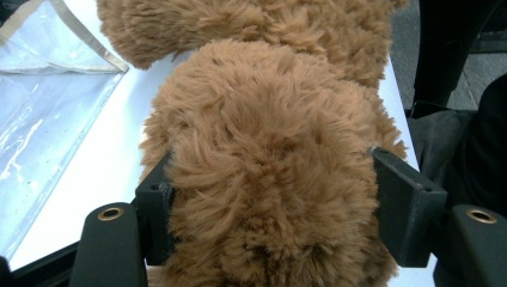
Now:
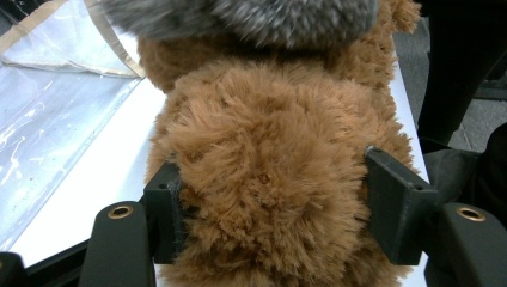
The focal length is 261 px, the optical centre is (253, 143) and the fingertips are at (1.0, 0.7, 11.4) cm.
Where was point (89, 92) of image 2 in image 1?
[74, 91]
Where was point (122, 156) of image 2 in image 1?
[113, 151]
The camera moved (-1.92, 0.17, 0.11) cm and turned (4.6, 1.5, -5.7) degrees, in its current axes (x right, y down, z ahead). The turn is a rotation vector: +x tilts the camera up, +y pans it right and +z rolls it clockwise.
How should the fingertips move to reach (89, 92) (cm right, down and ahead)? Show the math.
Same point in image 1: (74, 91)
Lens distortion: small
With the camera's turn undone = (74, 91) rotated by (-4.6, -1.5, 5.7) degrees = (72, 94)
Shift in x = 72 − 89 = -17 px
Pixels from centre = 72 − 253 = -181 px
Depth = (focal length × move right − pixels from centre × move ahead) ÷ shift = (261 × (-1.92) − (-181) × 0.11) ÷ (-17) = (-501.12 − (-19.91)) ÷ (-17) = -481.21 ÷ (-17) = 28.3 cm
Right of the camera ≈ -18.1 cm
Down from the camera ≈ -5.6 cm
Offset = (right, down, depth) − fingertips = (-18.1, -5.6, 28.3) − (1.0, 0.7, 11.4) = (-19.1, -6.3, 16.9) cm
Is that point where the fingertips would close? no
